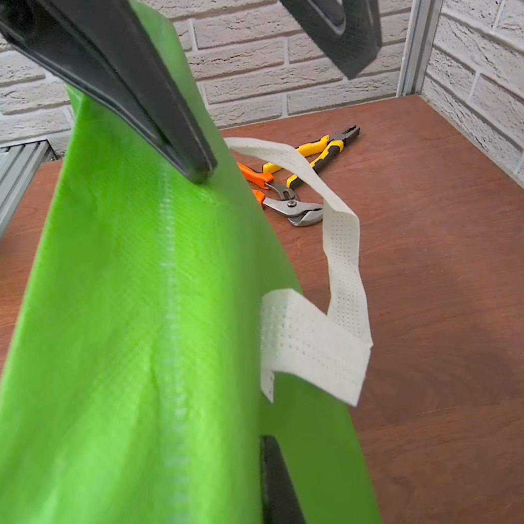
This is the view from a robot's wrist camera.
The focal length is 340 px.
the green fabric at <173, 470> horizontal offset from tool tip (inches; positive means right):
-0.7
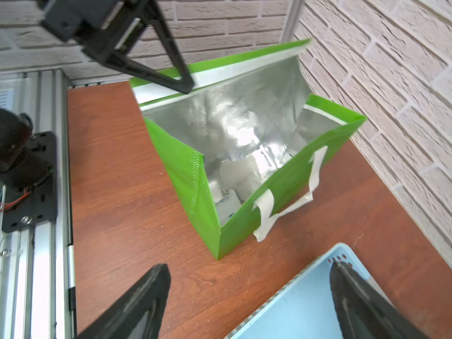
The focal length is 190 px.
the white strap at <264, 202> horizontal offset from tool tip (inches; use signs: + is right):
0.6
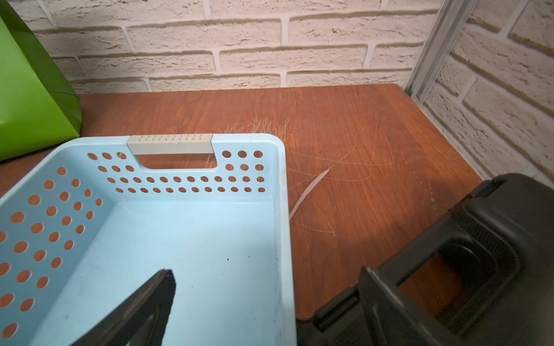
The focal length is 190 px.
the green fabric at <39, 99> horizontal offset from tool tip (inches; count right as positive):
-12.7
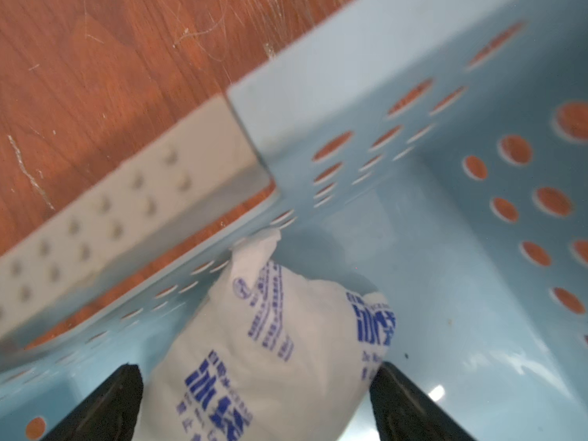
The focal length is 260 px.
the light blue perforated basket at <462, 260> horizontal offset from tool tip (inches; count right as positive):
3.2
